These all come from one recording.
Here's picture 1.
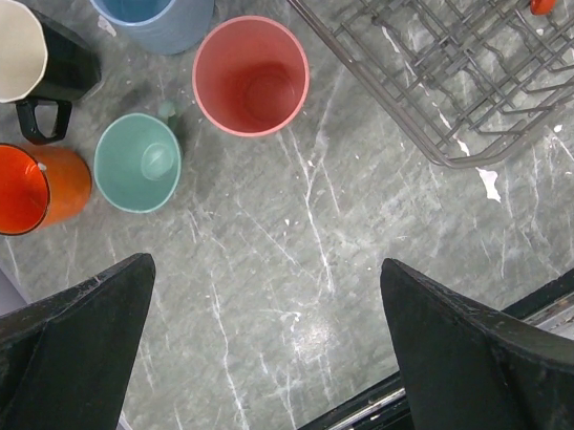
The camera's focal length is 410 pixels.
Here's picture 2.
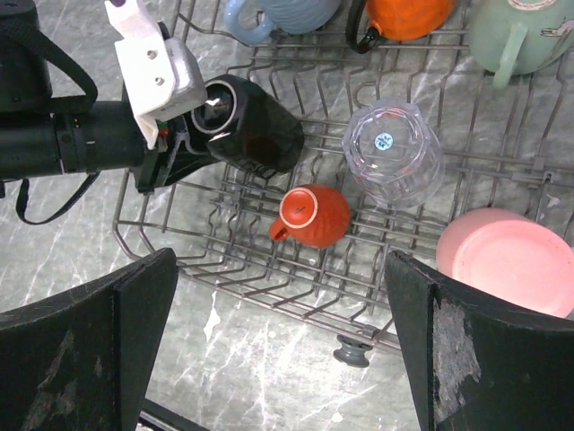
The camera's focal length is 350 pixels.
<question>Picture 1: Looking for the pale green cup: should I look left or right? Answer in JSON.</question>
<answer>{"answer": "left"}</answer>
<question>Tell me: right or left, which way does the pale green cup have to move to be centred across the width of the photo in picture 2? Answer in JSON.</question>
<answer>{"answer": "left"}</answer>
